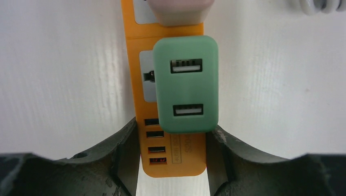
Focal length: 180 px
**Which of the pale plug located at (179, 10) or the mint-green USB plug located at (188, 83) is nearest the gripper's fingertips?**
The mint-green USB plug

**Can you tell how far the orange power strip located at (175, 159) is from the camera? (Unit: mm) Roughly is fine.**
124 mm

